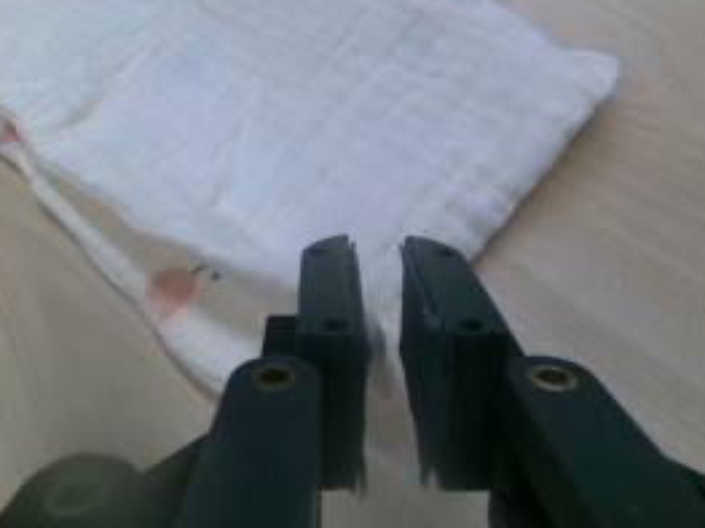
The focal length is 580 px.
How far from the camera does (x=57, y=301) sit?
159 millimetres

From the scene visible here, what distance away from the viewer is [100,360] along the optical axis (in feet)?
0.481

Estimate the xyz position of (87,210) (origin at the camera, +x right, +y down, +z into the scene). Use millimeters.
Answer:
(-80, -16, 171)

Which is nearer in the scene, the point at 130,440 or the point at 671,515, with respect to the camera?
the point at 671,515

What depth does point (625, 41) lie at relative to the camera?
0.180m

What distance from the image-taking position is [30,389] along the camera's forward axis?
14.5 cm

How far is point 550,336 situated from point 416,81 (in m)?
0.084

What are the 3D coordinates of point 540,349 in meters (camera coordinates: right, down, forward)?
(0.041, 0.019, 0.132)

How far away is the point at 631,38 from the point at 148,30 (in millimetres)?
165

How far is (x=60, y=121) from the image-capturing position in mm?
190

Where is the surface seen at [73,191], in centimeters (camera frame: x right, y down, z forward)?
(-8.6, -2.2, 17.4)

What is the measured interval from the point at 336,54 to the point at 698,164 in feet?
0.351

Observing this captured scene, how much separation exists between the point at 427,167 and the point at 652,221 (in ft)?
0.186

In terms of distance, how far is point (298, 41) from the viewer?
0.189 m

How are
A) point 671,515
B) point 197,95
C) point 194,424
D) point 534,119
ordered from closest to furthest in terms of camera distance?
1. point 671,515
2. point 194,424
3. point 534,119
4. point 197,95

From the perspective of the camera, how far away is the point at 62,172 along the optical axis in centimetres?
17.6

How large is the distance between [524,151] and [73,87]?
154mm

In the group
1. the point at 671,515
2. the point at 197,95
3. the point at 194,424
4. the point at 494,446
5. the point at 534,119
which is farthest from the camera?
the point at 197,95

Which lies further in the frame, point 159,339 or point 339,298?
point 159,339

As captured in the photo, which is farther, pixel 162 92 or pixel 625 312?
pixel 162 92

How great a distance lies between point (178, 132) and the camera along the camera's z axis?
181 mm

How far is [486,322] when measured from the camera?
74 mm

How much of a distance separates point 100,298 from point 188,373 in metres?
0.038
